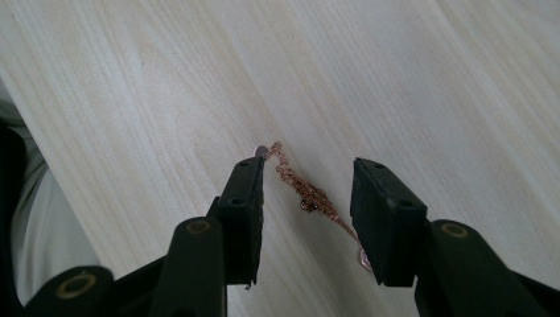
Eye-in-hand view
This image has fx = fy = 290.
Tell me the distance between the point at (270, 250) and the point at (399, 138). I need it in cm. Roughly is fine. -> 8 cm
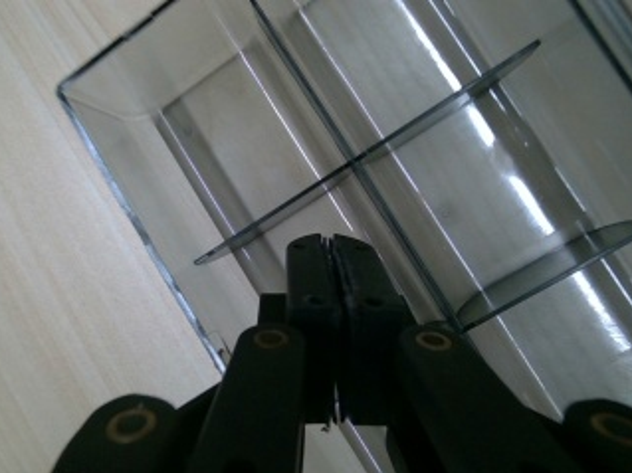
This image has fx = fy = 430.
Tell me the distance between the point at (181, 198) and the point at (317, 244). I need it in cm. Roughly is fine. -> 7 cm
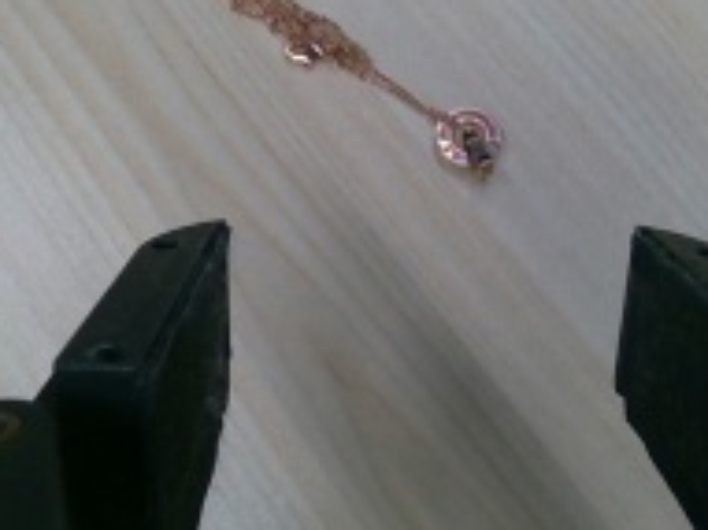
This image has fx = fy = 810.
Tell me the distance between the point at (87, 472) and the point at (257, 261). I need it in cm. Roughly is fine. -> 8 cm
